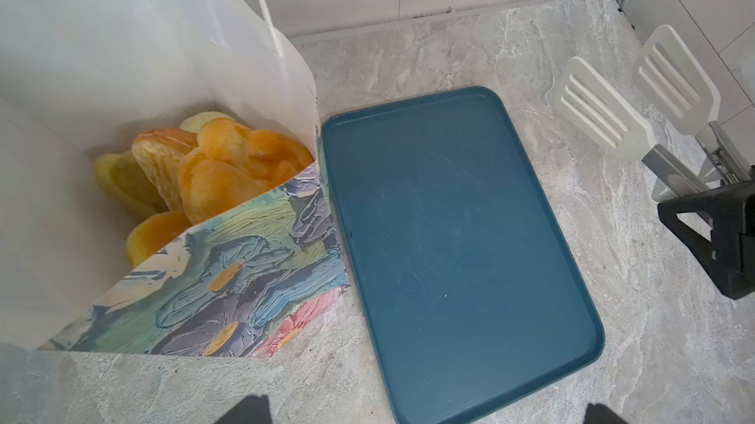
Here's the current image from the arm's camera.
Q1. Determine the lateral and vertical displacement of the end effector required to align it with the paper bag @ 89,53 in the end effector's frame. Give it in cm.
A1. left: 22.2, up: 7.8

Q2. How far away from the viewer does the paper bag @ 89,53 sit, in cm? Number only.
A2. 22.7

